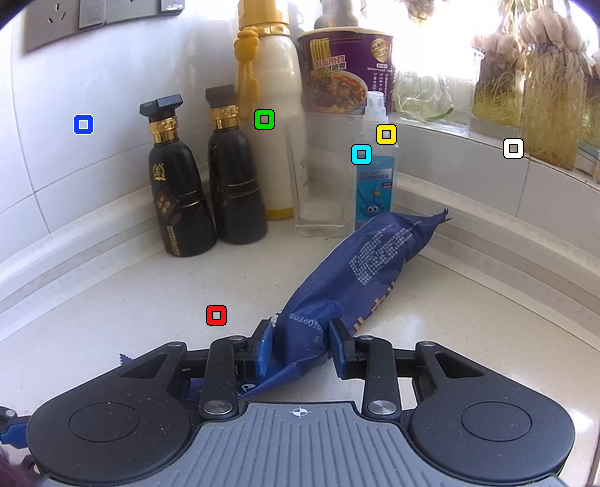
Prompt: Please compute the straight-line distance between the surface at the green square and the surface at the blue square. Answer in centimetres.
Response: 17.7

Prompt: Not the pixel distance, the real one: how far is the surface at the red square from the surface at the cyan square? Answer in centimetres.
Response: 16.9

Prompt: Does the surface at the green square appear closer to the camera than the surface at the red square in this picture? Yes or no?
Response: no

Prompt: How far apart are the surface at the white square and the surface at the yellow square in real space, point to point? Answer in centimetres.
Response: 11.6

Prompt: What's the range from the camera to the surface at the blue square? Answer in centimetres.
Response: 18.8

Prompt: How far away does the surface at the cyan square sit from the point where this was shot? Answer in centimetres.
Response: 22.1

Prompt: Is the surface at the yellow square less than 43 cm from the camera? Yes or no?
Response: yes

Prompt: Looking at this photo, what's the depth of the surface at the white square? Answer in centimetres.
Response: 17.8

